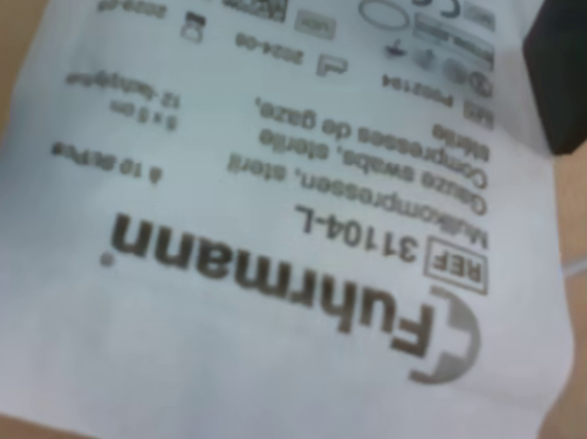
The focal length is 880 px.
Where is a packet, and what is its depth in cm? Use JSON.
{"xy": [267, 184], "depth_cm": 9.8}
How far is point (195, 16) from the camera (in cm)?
11.0
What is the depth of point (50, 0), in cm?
11.7
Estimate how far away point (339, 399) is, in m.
0.09
